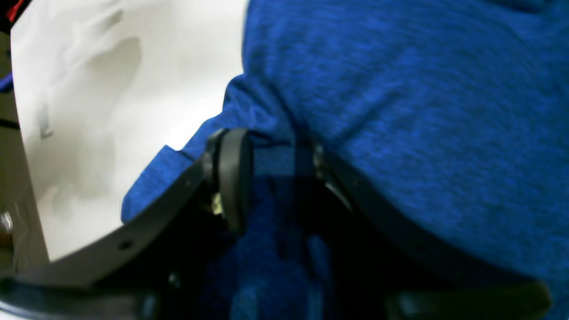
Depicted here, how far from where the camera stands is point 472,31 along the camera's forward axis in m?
0.099

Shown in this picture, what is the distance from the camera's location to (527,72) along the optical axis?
3.62 inches

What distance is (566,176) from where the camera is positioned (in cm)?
7.7

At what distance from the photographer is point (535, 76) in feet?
0.299

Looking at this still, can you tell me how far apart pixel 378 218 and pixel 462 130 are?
0.055 meters

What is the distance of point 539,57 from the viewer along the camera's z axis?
93mm

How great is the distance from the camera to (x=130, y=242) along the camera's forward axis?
5.7cm

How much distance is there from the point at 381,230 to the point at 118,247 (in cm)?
6.2

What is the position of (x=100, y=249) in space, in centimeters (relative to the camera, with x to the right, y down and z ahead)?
(-4.1, 2.0, 5.5)

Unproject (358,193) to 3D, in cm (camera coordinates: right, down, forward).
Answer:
(2.2, 1.0, 7.3)

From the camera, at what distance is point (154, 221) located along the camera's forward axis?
0.064 metres

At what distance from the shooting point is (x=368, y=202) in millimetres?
69

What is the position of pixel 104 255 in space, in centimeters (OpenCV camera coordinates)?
(-3.9, 2.1, 5.2)

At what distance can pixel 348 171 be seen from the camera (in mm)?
86
